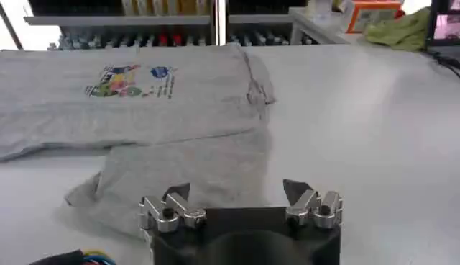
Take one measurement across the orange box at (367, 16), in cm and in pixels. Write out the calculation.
Physical span: about 15.4 cm
Edges: (343, 16), (394, 16)
Span in the image = 394 - 343 = 51 px
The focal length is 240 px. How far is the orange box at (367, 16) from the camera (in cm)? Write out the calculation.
Distance from the camera = focal length * physical span / span in the image = 240 * 15.4 / 51 = 72.5 cm
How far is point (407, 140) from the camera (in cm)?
32.4
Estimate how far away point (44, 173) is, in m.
0.261
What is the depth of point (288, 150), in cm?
30.2
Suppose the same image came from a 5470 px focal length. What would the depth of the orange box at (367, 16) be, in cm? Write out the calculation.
Distance from the camera = focal length * physical span / span in the image = 5470 * 15.4 / 51 = 1651.7 cm
